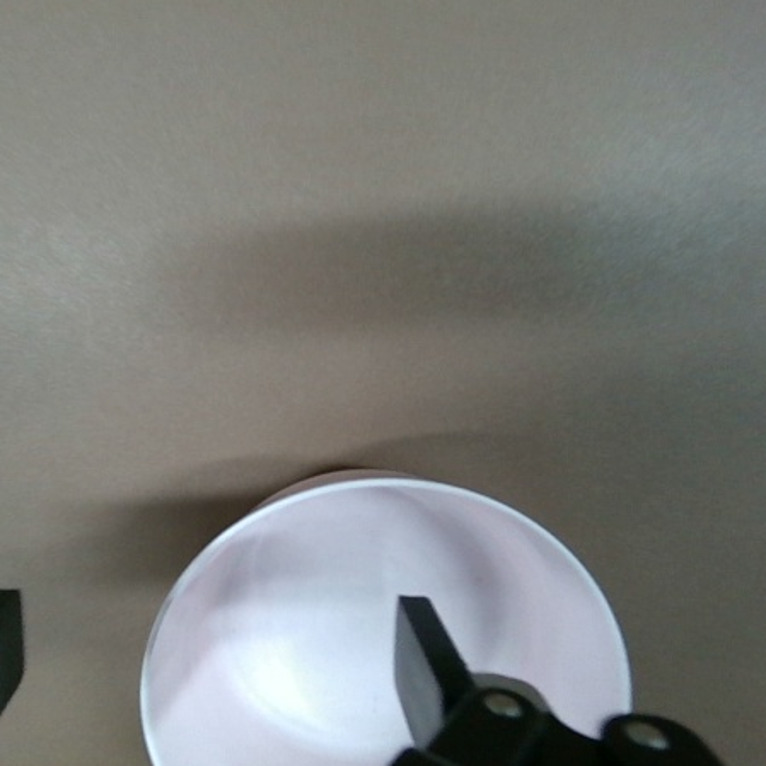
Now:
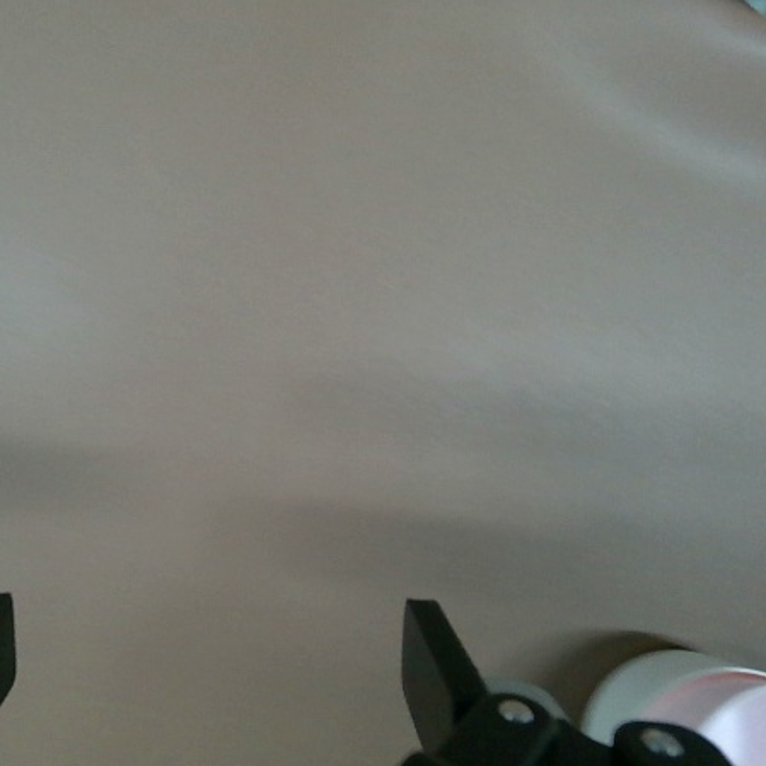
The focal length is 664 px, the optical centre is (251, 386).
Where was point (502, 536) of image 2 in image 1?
out of view
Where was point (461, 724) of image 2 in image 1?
on the gripper
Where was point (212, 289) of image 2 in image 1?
out of view
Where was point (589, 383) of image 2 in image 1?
out of view
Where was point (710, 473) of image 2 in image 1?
out of view
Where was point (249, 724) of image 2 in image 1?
out of view
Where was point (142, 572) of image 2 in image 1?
out of view
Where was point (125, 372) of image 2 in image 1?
out of view
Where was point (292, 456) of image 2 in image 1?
out of view
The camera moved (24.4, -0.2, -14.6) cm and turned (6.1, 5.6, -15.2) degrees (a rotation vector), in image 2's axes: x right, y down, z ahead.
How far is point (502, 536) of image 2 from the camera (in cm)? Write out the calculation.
In image 1: out of view, so can't triangulate
Depth ≈ 35.1 cm
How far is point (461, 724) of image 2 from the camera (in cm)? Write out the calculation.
In image 1: it moves with the camera, so can't triangulate
Depth ≈ 10.6 cm
